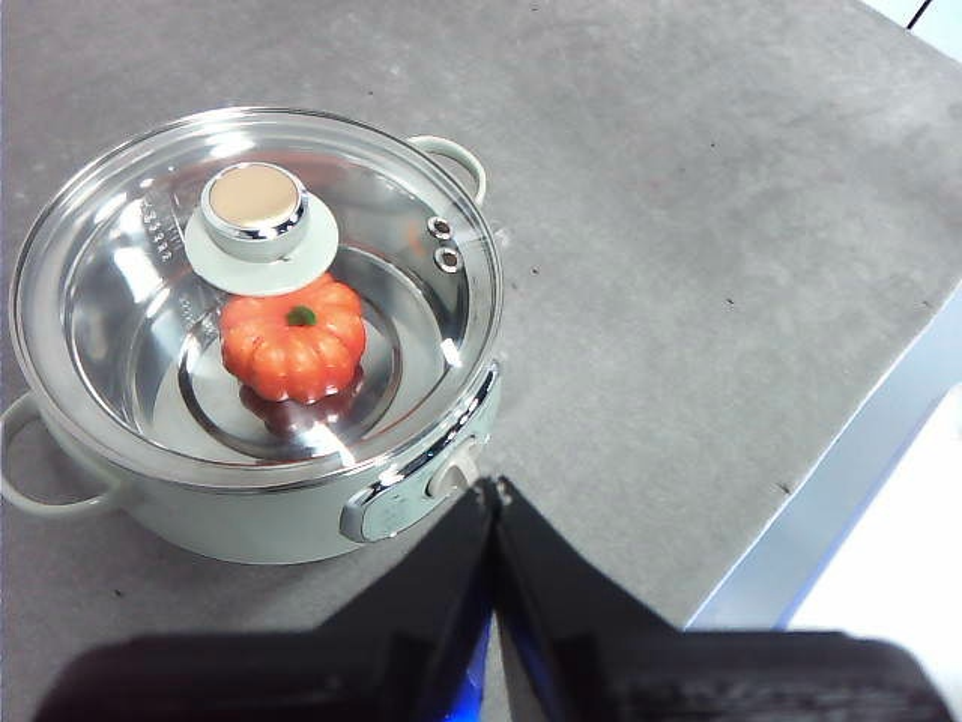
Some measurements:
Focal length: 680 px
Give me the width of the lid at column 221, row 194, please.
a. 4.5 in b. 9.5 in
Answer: b
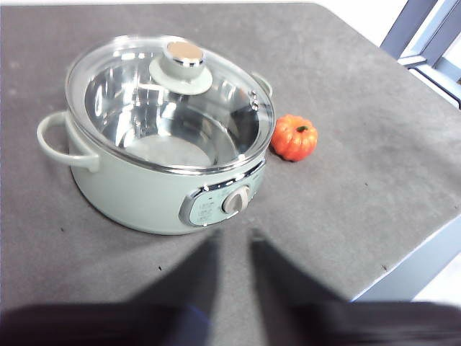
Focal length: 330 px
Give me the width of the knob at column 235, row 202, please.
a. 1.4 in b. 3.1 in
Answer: a
